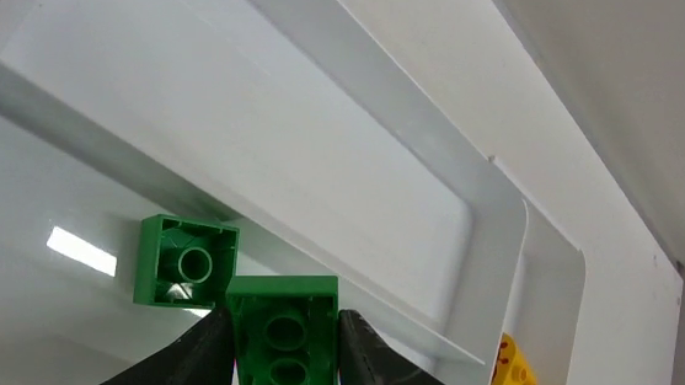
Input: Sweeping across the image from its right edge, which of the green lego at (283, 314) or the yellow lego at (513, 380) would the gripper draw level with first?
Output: the yellow lego
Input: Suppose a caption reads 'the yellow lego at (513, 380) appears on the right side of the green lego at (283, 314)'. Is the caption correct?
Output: yes
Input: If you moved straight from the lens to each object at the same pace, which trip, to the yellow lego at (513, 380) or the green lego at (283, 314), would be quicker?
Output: the green lego
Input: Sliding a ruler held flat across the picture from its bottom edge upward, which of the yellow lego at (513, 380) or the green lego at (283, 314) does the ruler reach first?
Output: the yellow lego
